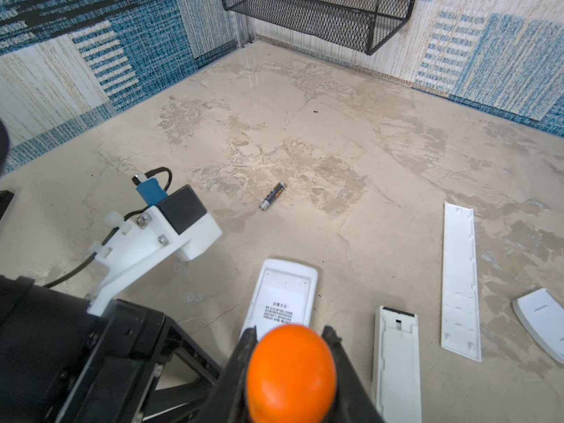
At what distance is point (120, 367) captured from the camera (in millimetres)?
108

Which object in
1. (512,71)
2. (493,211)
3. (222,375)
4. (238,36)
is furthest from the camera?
(238,36)

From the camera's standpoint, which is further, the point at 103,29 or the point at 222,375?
the point at 103,29

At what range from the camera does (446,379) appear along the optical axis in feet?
0.608

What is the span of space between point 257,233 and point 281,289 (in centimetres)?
7.4

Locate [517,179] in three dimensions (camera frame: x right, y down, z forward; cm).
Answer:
(29.3, -3.7, 28.7)

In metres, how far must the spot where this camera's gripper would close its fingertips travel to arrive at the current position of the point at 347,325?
0.138

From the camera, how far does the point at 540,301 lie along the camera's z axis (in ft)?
0.685

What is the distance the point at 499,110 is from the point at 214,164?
1.536ft

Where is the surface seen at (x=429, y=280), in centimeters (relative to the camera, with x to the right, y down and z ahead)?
(14.4, 6.3, 22.8)

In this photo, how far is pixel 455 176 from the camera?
297 millimetres

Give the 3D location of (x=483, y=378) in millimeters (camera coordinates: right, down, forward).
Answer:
(158, 123, 184)

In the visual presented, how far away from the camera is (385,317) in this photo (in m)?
0.193

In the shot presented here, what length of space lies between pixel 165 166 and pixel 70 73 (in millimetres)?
275

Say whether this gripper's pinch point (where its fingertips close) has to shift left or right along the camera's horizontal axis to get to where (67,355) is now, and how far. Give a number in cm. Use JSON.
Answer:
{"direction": "left", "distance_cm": 9.8}

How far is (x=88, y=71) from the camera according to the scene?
17.34 inches

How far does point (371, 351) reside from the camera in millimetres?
200

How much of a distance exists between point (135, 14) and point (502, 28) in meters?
0.613

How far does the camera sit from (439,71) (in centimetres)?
40.6

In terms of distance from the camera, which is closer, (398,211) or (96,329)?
(96,329)

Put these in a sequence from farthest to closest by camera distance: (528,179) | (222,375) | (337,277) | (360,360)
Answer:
1. (528,179)
2. (337,277)
3. (360,360)
4. (222,375)

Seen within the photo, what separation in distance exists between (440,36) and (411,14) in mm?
63

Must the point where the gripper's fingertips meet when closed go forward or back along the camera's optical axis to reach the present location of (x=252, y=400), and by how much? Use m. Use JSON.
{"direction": "back", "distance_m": 0.039}

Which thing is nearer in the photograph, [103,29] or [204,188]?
[204,188]

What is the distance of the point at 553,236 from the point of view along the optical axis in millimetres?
243

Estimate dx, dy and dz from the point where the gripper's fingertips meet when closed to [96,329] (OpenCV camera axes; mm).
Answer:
(-89, 3, 21)

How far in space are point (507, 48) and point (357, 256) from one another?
1.241 ft
